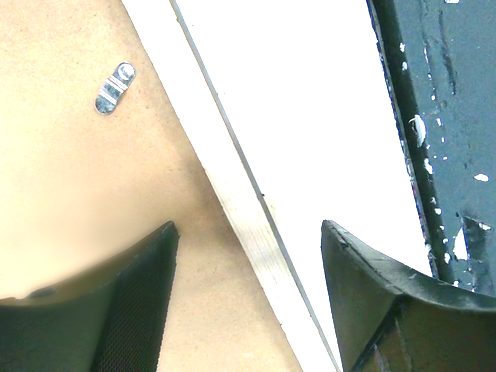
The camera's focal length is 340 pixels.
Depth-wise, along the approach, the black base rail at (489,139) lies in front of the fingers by 3.0 cm.
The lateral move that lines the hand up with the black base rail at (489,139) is 10.7 cm to the right.
